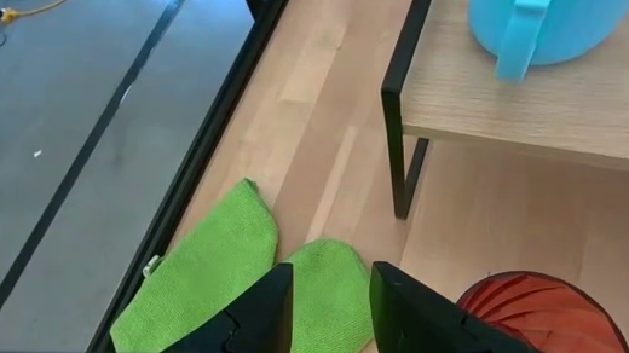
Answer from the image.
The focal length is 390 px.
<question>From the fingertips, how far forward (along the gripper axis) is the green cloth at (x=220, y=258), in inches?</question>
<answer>10.2 in</answer>
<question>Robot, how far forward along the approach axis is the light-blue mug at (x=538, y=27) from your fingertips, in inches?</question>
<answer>3.9 in</answer>
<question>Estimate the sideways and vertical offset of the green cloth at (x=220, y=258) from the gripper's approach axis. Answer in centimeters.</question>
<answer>left: 8.9 cm, then down: 12.2 cm</answer>
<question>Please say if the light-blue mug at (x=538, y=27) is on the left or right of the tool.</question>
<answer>right</answer>
